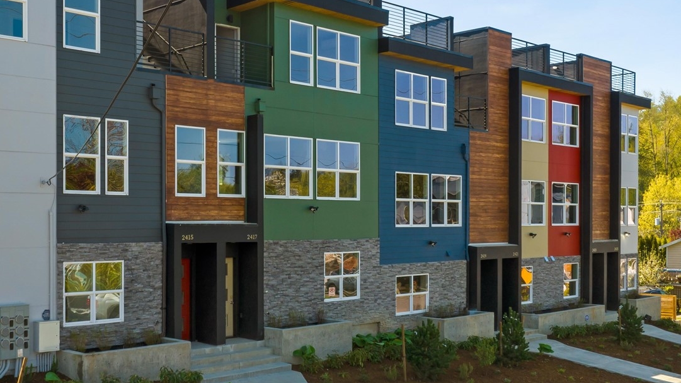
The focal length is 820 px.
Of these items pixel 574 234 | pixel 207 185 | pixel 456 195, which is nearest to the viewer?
pixel 207 185

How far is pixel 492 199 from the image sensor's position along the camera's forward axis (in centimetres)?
2686

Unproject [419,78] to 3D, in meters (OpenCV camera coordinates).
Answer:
(2.28, -3.27, 23.83)

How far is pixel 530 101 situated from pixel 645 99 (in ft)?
29.8

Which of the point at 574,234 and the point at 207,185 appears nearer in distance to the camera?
the point at 207,185

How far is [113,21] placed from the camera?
15.7m

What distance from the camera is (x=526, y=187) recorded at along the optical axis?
92.2 feet

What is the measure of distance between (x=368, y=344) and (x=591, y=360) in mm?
7234

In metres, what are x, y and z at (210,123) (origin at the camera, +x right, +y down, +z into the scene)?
(-2.91, -1.50, 17.99)

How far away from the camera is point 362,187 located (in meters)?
21.9

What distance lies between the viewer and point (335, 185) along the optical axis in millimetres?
21188

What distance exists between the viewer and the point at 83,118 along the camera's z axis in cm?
1530

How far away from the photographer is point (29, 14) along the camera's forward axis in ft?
47.0

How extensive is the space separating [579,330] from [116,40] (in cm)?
1833

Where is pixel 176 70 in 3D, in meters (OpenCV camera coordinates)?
(-3.77, -2.78, 18.45)

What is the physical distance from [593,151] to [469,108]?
682 cm

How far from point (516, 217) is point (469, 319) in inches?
191

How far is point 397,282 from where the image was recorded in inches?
905

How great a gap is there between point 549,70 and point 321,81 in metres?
12.7

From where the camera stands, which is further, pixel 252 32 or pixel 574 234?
pixel 574 234

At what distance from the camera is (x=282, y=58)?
19.6m

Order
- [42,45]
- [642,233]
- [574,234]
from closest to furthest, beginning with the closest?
[42,45], [574,234], [642,233]

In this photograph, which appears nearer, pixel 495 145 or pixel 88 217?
pixel 88 217
